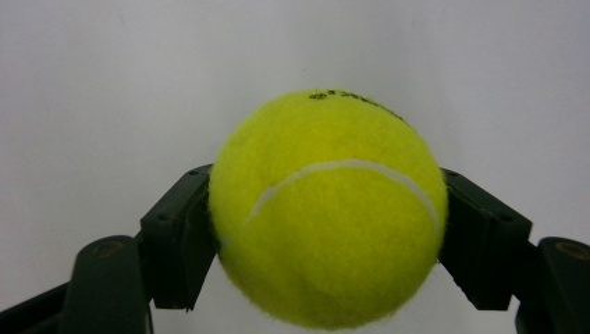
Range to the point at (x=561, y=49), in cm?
19.3 centimetres
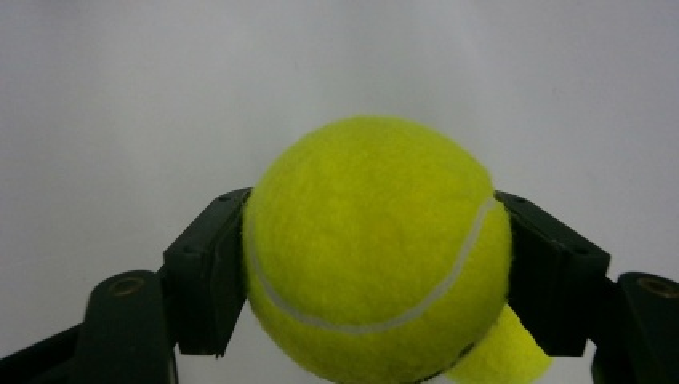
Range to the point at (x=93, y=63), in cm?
16.7 centimetres
